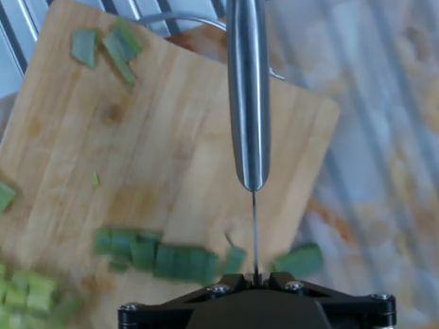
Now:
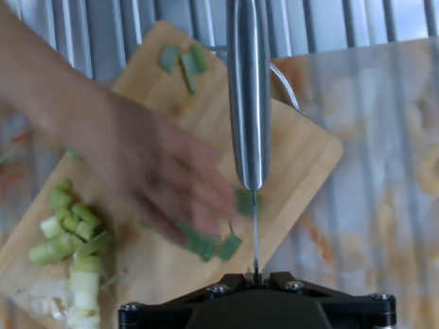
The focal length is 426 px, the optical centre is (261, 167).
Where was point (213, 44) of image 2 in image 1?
[137, 15]
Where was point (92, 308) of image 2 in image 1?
out of view
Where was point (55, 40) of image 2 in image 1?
out of view
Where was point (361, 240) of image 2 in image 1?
[381, 207]
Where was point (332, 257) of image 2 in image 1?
[353, 236]
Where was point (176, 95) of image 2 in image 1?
[109, 93]
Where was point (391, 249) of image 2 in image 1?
[414, 207]
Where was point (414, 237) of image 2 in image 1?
[436, 187]
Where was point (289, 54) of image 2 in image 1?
hidden
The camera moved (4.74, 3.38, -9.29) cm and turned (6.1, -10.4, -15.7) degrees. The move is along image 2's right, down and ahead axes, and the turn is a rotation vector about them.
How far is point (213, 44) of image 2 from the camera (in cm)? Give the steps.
Match in image 1: (137, 15)
Lens distortion: small
Without the rotation = (137, 15) rotated by (-6.1, 10.4, 15.7) degrees = (256, 52)
Shift in x = 256 − 213 = 43 px
Pixels from centre = 256 − 261 = -5 px
Depth = (focal length × move right − pixels from centre × move ahead) / shift = (426 × 4.74 − (-5) × (-9.29)) / 43 = (2019.24 − 46.45) / 43 = 1972.79 / 43 = 45.9 cm
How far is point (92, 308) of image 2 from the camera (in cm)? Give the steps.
Match in image 1: out of view, so can't triangulate
Depth ≈ 44.1 cm
